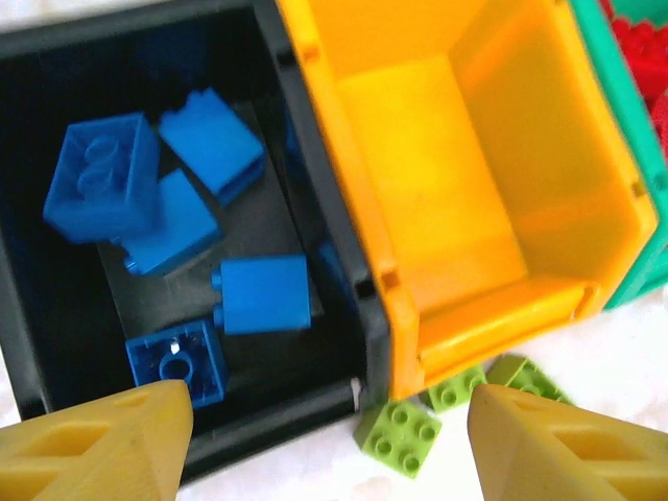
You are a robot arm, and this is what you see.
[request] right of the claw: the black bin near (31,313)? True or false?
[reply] False.
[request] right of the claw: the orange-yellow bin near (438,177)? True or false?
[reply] True.
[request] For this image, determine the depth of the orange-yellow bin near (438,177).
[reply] The orange-yellow bin near (438,177) sits about 23.5 cm away.
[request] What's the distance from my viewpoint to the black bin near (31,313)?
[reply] Estimated at 13.1 cm.
